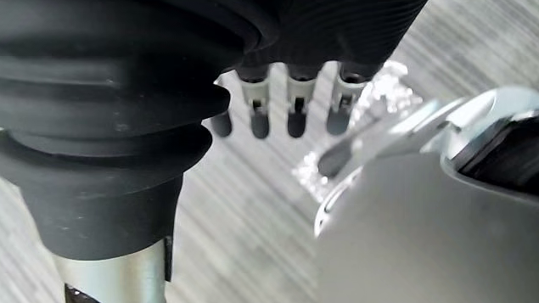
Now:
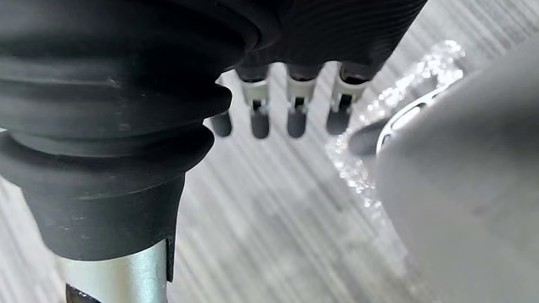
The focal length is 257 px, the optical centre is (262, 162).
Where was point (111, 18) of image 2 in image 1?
on the gripper
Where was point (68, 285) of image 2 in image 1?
on the gripper
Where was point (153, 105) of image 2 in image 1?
on the gripper
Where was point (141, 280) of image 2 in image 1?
on the gripper
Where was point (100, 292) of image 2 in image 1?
on the gripper
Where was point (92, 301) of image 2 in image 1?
on the gripper
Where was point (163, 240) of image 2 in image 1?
on the gripper
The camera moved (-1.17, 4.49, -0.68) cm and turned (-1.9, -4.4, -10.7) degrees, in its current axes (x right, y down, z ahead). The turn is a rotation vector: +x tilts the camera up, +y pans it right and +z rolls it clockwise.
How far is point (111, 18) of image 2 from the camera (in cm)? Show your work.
Match in image 1: it moves with the camera, so can't triangulate
Estimated depth: about 3.9 cm
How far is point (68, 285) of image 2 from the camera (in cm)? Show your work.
Match in image 1: it moves with the camera, so can't triangulate
Estimated depth: about 6.7 cm
